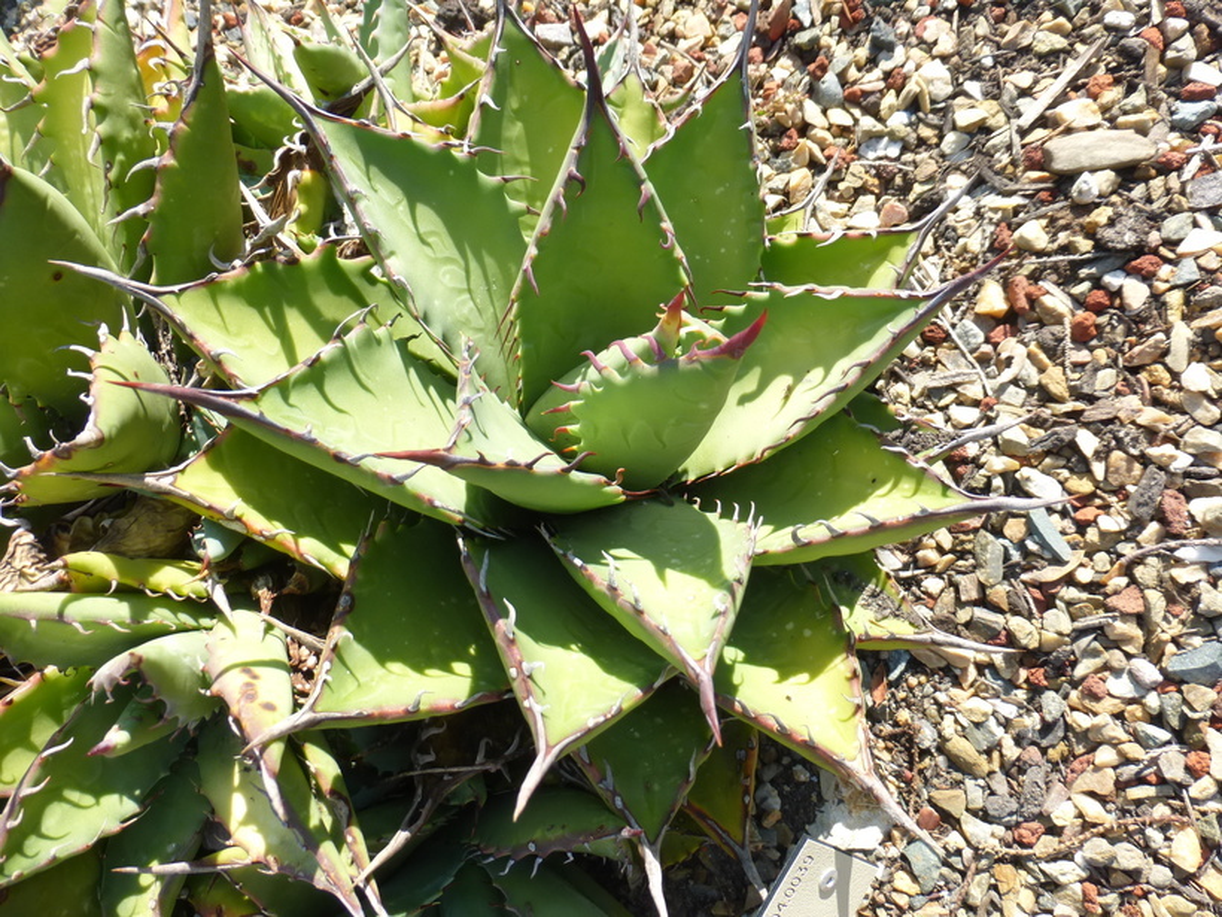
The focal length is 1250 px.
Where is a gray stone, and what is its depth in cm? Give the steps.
Position in the image: (1097, 151)
Opposite edges: (1043, 155), (1157, 146)
Apparent size = sqrt((1157 - 1043)**2 + (155 - 146)**2) = 114 px
Actual size ~ 7.1 cm
Distance from the camera = focal length * actual size / apparent size = 1250 * 7.1 / 114 = 77.9 cm
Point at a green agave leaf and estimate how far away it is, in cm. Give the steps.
Position in the image: (356, 419)
Opposite edges: (148, 386), (488, 506)
Apparent size = sqrt((488 - 148)**2 + (506 - 386)**2) = 361 px
Actual size ~ 16.9 cm
Distance from the camera = focal length * actual size / apparent size = 1250 * 16.9 / 361 = 58.5 cm
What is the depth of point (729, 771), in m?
0.72
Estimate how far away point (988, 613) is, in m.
0.76
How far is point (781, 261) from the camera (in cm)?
68.8
